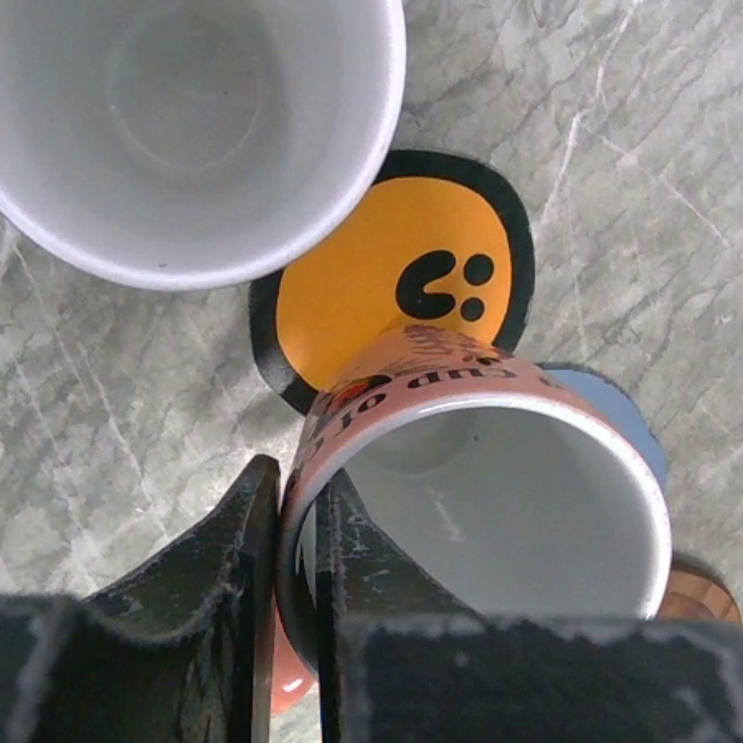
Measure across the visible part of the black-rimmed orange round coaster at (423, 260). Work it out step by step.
Actual span ≈ 8.8 cm
Opposite edges: (249, 312), (529, 227)
Span in pixels = √((529 - 249)² + (312 - 227)²) = 293 px
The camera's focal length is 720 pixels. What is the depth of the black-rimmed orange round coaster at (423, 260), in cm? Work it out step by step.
Depth = focal length · actual span / span in pixels = 720 · 8.8 / 293 = 21.6 cm
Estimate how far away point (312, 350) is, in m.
0.216
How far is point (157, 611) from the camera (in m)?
0.073
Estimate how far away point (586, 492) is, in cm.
14.3
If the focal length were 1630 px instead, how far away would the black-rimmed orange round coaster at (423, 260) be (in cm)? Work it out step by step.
Depth = focal length · actual span / span in pixels = 1630 · 8.8 / 293 = 49.0 cm
